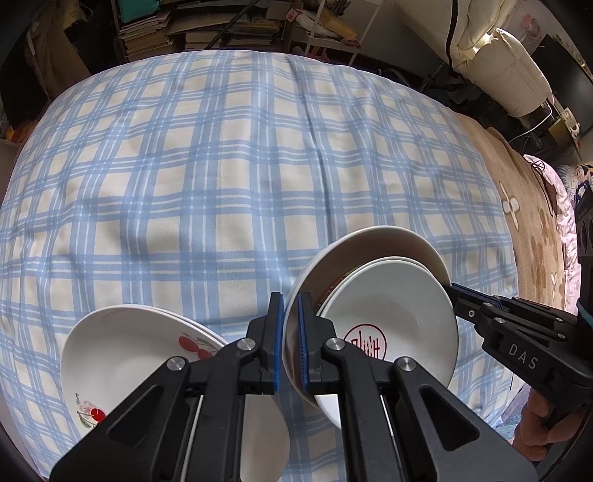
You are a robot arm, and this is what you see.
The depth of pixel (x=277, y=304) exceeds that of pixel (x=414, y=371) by 4.6 centimeters.
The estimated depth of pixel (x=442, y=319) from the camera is 13.7 centimeters.
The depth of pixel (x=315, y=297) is 12.6 centimeters.
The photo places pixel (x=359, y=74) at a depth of 29.1 centimeters.
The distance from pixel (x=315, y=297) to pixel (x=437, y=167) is 25.8 centimeters.
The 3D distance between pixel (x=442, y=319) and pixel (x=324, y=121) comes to 23.1 centimeters.
